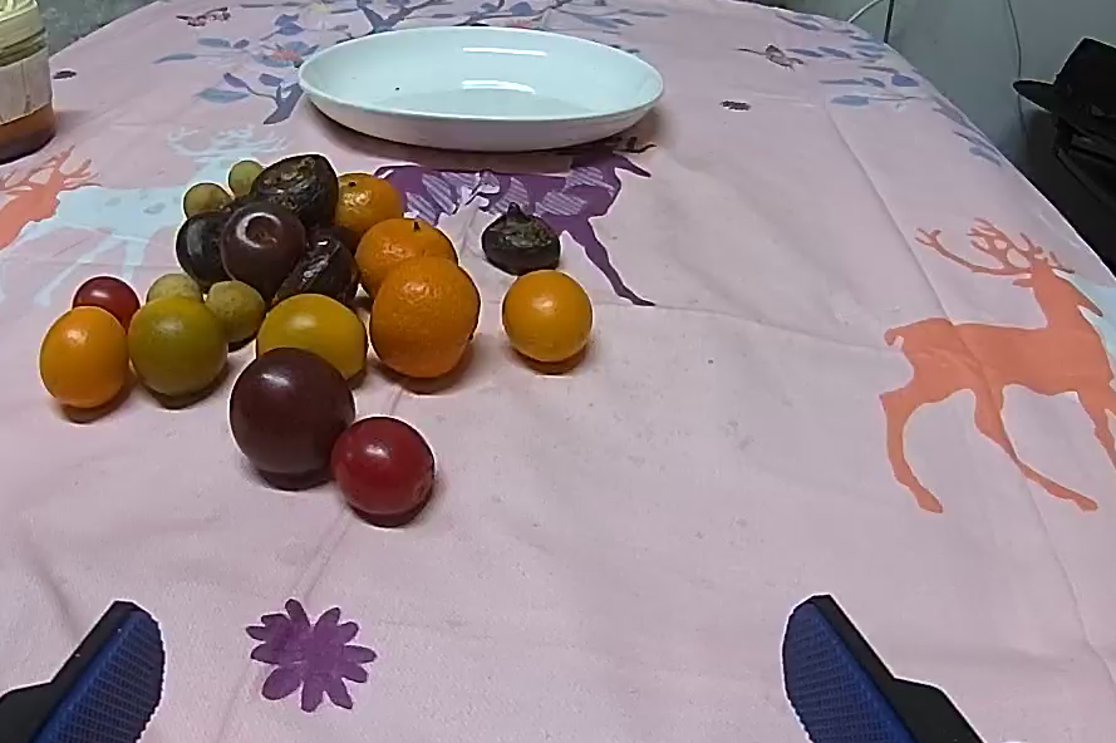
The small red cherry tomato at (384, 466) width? Roughly 3.0 cm
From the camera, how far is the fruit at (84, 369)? Roughly 26.2 cm
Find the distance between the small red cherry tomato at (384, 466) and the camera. Roughly 22.8 cm
